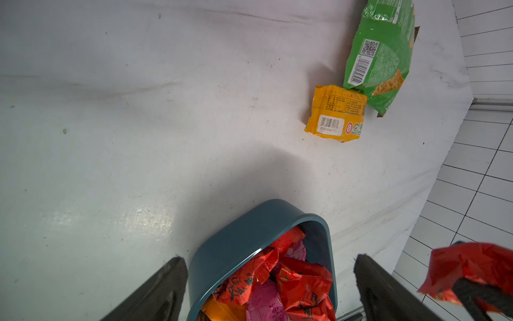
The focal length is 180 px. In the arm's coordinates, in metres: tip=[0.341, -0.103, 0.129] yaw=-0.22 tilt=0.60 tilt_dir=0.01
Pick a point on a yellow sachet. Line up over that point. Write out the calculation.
Yellow sachet: at (335, 114)
Going straight down, the gripper lands at: (201, 182)
Gap right in the image ~ 0.148 m
Gap up in the image ~ 0.057 m
Image right, in the arm's axes = (cos(yaw), sin(yaw)) = (cos(-0.22), sin(-0.22)) = (0.976, -0.218)
Image up, in the arm's axes = (-sin(yaw), cos(yaw)) = (0.218, 0.976)
Move = gap right * image right + gap up * image up = 0.148 * (0.976, -0.218) + 0.057 * (0.218, 0.976) = (0.157, 0.023) m
New position = tip + move = (0.341, -0.103) + (0.157, 0.023) = (0.498, -0.080) m
Distance to move = sqrt(0.157**2 + 0.023**2) = 0.159 m
Lined up before the move (within 0.02 m)? 0.159 >= 0.02, so no
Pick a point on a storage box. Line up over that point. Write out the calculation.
Storage box: at (236, 239)
Going straight down, the gripper lands at: (201, 182)
Gap right in the image ~ 0.019 m
Gap up in the image ~ -0.050 m
Image right, in the arm's axes = (cos(yaw), sin(yaw)) = (cos(-0.22), sin(-0.22)) = (0.976, -0.218)
Image up, in the arm's axes = (-sin(yaw), cos(yaw)) = (0.218, 0.976)
Move = gap right * image right + gap up * image up = 0.019 * (0.976, -0.218) + (-0.050) * (0.218, 0.976) = (0.008, -0.053) m
New position = tip + move = (0.341, -0.103) + (0.008, -0.053) = (0.349, -0.156) m
Distance to move = sqrt(0.008**2 + (-0.053)**2) = 0.054 m
Lined up before the move (within 0.02 m)? 0.054 >= 0.02, so no
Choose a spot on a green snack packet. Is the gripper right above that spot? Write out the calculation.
Green snack packet: at (380, 55)
Going straight down, the gripper lands at: (201, 182)
Gap right in the image ~ 0.203 m
Gap up in the image ~ 0.116 m
Image right, in the arm's axes = (cos(yaw), sin(yaw)) = (cos(-0.22), sin(-0.22)) = (0.976, -0.218)
Image up, in the arm's axes = (-sin(yaw), cos(yaw)) = (0.218, 0.976)
Move = gap right * image right + gap up * image up = 0.203 * (0.976, -0.218) + 0.116 * (0.218, 0.976) = (0.223, 0.069) m
New position = tip + move = (0.341, -0.103) + (0.223, 0.069) = (0.564, -0.034) m
Distance to move = sqrt(0.223**2 + 0.069**2) = 0.233 m
Lined up (within 0.02 m)? 0.233 >= 0.02, so no
